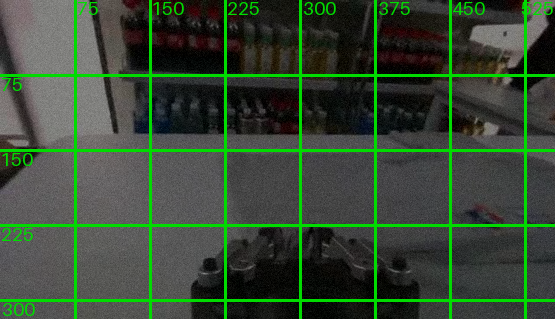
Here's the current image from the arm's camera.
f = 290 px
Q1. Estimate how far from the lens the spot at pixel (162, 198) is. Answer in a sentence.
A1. I'd estimate 330 millimetres.

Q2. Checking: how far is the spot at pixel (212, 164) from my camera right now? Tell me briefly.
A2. 409 millimetres from the camera.

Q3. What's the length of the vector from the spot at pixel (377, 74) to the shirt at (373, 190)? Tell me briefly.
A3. About 1121 millimetres apart.

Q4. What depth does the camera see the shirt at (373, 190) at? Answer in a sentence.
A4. The shirt at (373, 190) sits about 393 millimetres away.

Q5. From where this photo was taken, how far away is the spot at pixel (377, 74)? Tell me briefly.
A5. Estimated at 1356 millimetres.

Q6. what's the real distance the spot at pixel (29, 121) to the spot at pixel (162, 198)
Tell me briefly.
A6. Close to 1825 millimetres.

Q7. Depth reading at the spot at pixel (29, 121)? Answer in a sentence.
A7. That's 1604 millimetres.

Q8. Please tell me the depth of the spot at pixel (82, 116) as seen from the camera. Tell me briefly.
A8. About 1692 millimetres from the camera.

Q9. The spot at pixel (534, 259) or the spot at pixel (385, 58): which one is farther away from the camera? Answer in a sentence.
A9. The farther one is the spot at pixel (385, 58).

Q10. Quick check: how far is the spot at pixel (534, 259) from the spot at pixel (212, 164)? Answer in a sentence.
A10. I get 395 millimetres.

